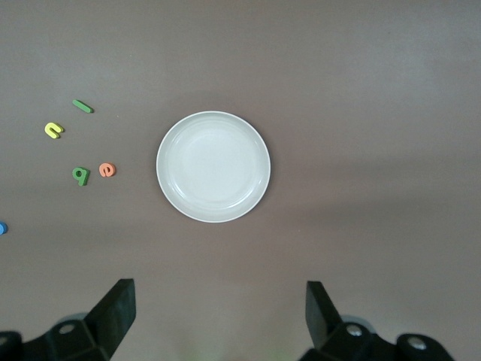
How much lateral travel brings the tool tip in line with the beige plate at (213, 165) (mm)?
Left by 37 millimeters
Can you tell how far the beige plate is from the camera (mm)?
About 525 millimeters
Report the beige plate's offset above or below the gripper's aim line in the end effector's frame. Report lengths in mm.
Up by 46 millimeters
